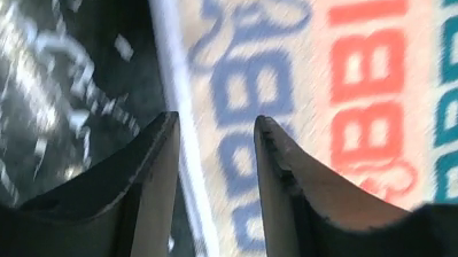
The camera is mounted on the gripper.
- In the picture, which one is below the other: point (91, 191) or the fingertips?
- Point (91, 191)
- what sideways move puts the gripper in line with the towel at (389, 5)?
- 8.1cm to the right
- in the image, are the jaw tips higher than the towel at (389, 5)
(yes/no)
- No
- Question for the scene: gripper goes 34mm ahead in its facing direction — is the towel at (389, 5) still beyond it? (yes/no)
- Yes
